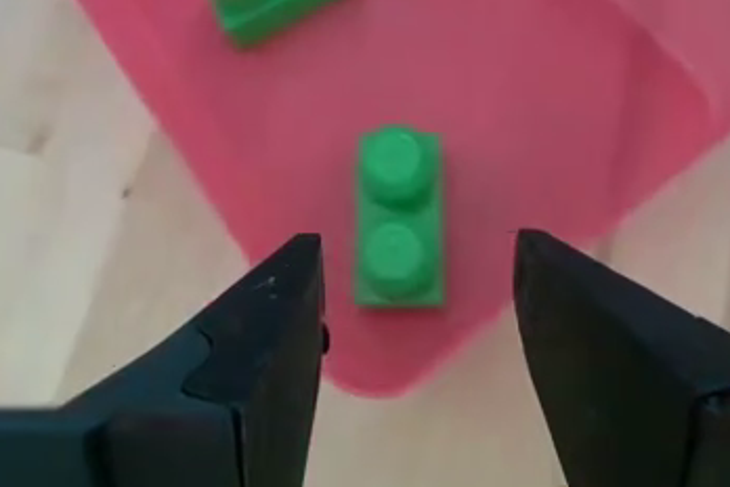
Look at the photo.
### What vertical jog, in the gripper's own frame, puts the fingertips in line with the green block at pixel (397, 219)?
down by 45 mm

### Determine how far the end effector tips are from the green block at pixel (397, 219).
118 mm

